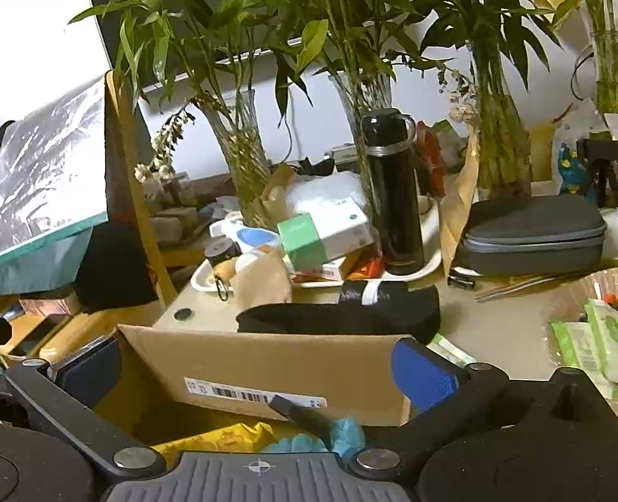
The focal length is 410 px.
Please tell me the depth of the spot at pixel (362, 290) as seen from the camera. Use a full sentence.

The image puts the spot at pixel (362, 290) at a depth of 0.553 meters.

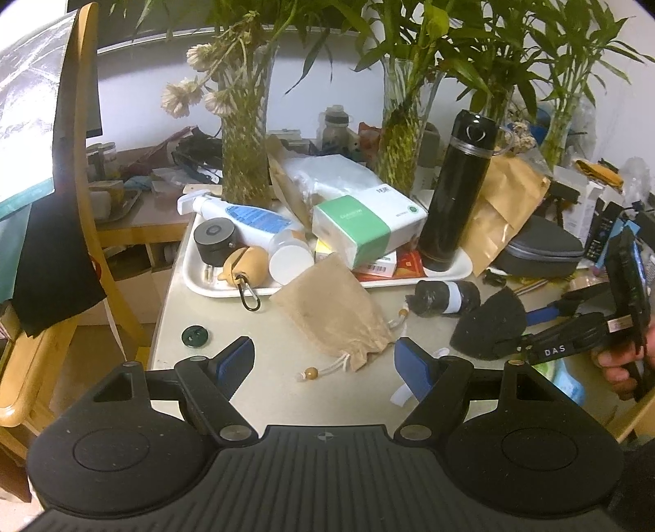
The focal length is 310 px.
Please tell me the depth of the spot at pixel (248, 178) as seen from the camera. Use a full sentence.

The image puts the spot at pixel (248, 178) at a depth of 0.453 meters.

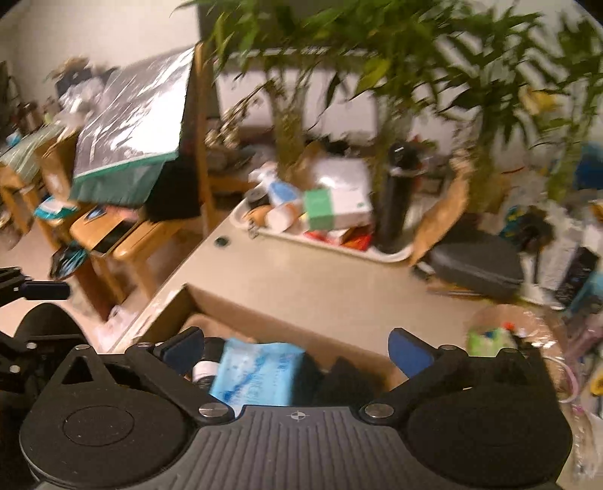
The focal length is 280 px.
Please tell me the depth of the spot at pixel (112, 298) as seen from the camera. Use a full sentence.

The image puts the spot at pixel (112, 298) at a depth of 1.010 meters.

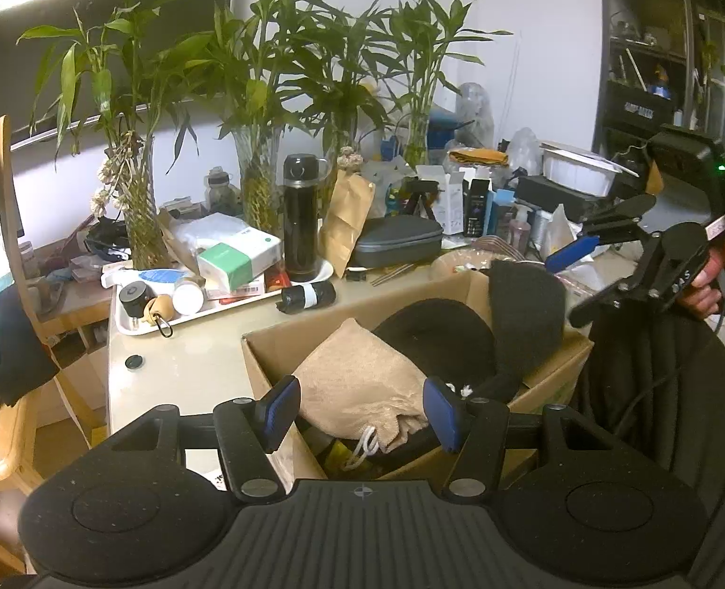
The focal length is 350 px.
Please tell me the depth of the spot at pixel (550, 321) as seen from the camera. Use a full sentence.

The image puts the spot at pixel (550, 321) at a depth of 0.242 meters.

